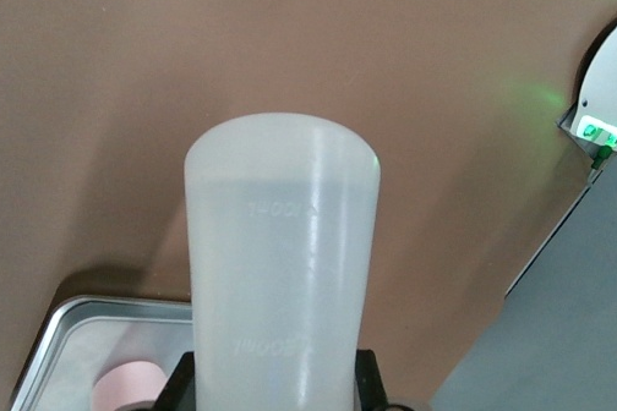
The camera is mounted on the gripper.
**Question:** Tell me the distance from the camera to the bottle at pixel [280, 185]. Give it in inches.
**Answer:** 5.6

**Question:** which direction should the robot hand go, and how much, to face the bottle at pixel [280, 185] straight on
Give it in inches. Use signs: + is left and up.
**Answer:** [-0.1, 2.6]

